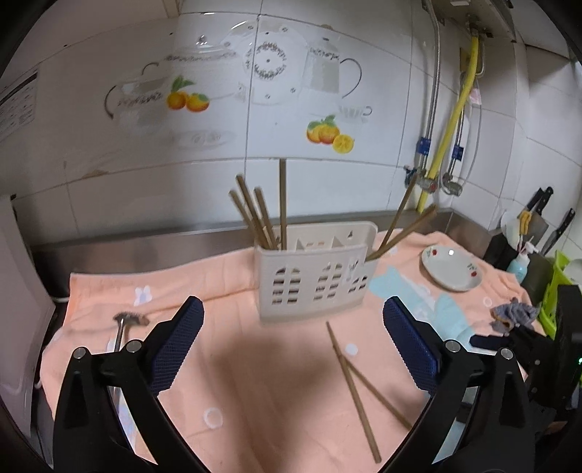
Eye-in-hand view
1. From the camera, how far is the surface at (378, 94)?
About 347 mm from the camera.
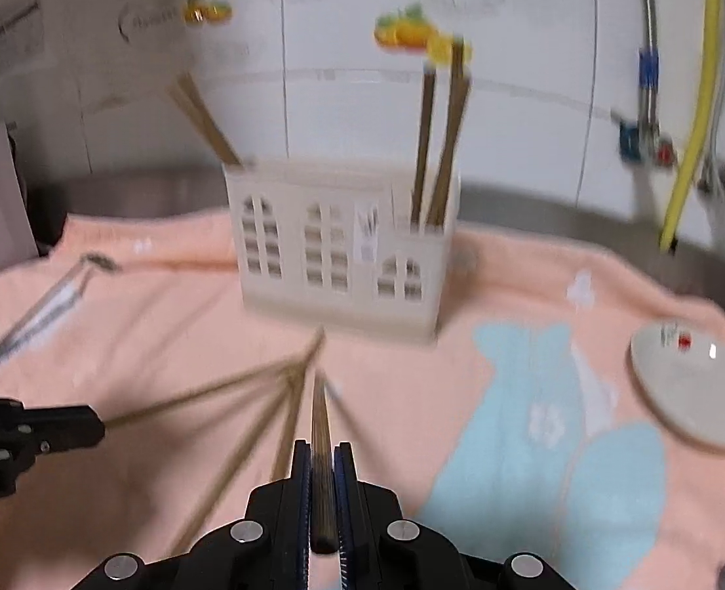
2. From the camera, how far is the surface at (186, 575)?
About 51 mm from the camera.
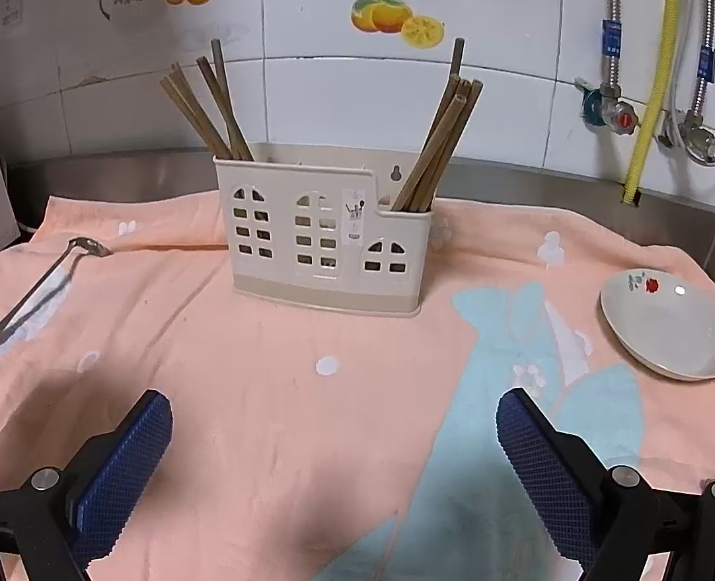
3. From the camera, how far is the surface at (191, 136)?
About 457 mm from the camera.
